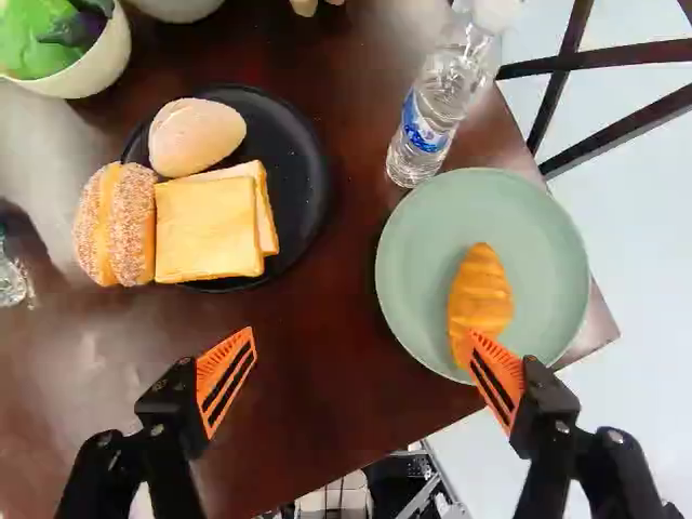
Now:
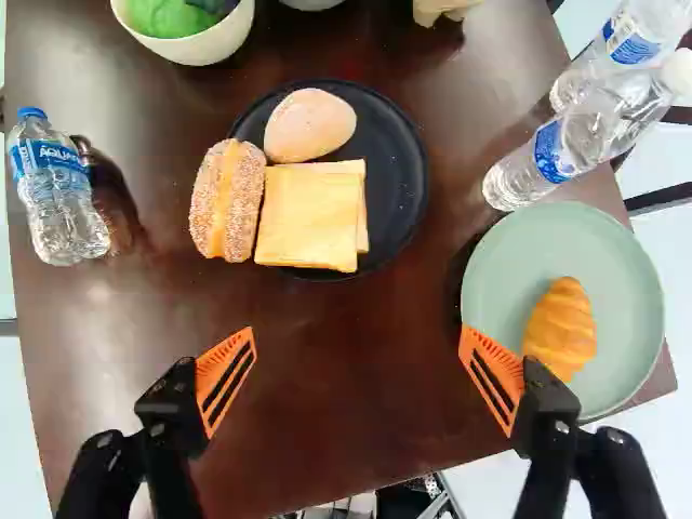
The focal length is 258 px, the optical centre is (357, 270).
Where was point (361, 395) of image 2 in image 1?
[293, 395]
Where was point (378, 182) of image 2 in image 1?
[281, 180]
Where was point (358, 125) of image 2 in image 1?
[248, 127]
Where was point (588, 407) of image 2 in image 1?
hidden
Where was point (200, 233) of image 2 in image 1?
[87, 262]
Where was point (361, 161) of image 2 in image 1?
[256, 162]
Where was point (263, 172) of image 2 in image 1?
[150, 190]
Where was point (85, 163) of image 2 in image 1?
out of view
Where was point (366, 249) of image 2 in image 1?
[274, 250]
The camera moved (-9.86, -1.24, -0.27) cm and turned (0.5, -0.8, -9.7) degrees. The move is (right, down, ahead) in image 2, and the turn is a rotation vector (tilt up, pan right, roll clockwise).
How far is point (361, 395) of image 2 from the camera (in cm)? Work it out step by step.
In image 1: (293, 395)
Lens distortion: small
With the camera's turn undone = (293, 395) rotated by (-0.5, 0.8, 9.7) degrees = (276, 385)
Shift in x = 276 - 361 = -85 px
Pixels from centre = 276 - 357 = -81 px
Depth = (focal length × move right - pixels from centre × move ahead) / shift = (258 × (-9.86) - (-81) × (-0.27)) / (-85) = (-2543.88 - 21.87) / (-85) = -2565.75 / (-85) = 30.2 cm
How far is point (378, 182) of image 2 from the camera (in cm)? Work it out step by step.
In image 1: (281, 180)
Lens distortion: small
With the camera's turn undone = (281, 180) rotated by (-0.5, 0.8, 9.7) degrees = (301, 172)
Shift in x = 301 - 378 = -77 px
Pixels from centre = 301 - 357 = -56 px
Depth = (focal length × move right - pixels from centre × move ahead) / shift = (258 × (-9.86) - (-56) × (-0.27)) / (-77) = (-2543.88 - 15.12) / (-77) = -2559 / (-77) = 33.2 cm
